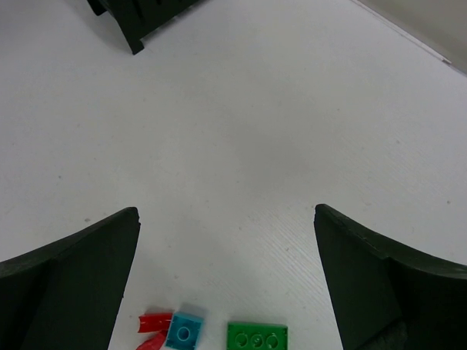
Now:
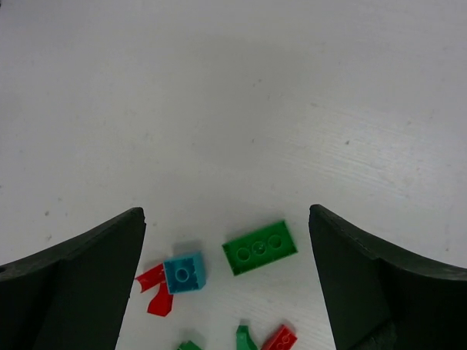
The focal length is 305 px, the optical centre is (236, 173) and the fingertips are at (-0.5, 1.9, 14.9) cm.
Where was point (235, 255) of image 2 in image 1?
[234, 337]
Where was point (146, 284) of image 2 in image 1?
[145, 327]
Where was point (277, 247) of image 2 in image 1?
[272, 347]
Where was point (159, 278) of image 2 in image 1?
[159, 327]
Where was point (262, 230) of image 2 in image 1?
[265, 326]
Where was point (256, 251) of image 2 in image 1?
[253, 342]
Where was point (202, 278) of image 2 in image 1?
[196, 345]
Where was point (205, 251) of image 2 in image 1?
[207, 322]
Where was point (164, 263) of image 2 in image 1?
[173, 315]
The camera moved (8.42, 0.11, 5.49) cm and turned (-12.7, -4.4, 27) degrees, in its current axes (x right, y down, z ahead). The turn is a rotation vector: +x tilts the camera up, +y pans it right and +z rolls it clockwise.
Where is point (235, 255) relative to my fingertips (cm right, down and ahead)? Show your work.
In image 1: (234, 337)
Lens distortion: small
With the camera's turn undone = (234, 337) rotated by (12.7, 4.4, -27) degrees = (310, 241)
Disparity in x = 310 - 235 = 75 px
Pixels from centre = 310 - 236 = 74 px
Depth = (focal length * move right - pixels from centre * move ahead) / disparity = (305 * 8.42 - 74 * 5.49) / 75 = (2568.1 - 406.26) / 75 = 2161.84 / 75 = 28.8 cm
Right of the camera = (x - centre x) * depth / focal length = (235 - 236) * 28.8 / 305 = -0.1 cm
Down from the camera = (y - centre y) * depth / focal length = (255 - 173) * 28.8 / 305 = 7.7 cm
From the fingertips = (right, down, depth) - fingertips = (-0.1, 7.7, 28.8) - (-0.5, 1.9, 14.9) = (0.4, 5.8, 13.9) cm
Would closing now pinch that exact spot? no
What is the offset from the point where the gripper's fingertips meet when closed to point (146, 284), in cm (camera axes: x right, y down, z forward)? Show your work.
In image 1: (145, 327)
Lens distortion: small
With the camera's turn undone = (145, 327) rotated by (12.7, 4.4, -27) degrees = (233, 267)
Disparity in x = 233 - 146 = 87 px
Pixels from centre = 233 - 236 = -3 px
Depth = (focal length * move right - pixels from centre * move ahead) / disparity = (305 * 8.42 - (-3) * 5.49) / 87 = (2568.1 - (-16.47)) / 87 = 2584.57 / 87 = 29.7 cm
Right of the camera = (x - centre x) * depth / focal length = (146 - 236) * 29.7 / 305 = -8.8 cm
Down from the camera = (y - centre y) * depth / focal length = (284 - 173) * 29.7 / 305 = 10.8 cm
From the fingertips = (right, down, depth) - fingertips = (-8.8, 10.8, 29.7) - (-0.5, 1.9, 14.9) = (-8.3, 8.9, 14.8) cm
Would closing now pinch that exact spot? no
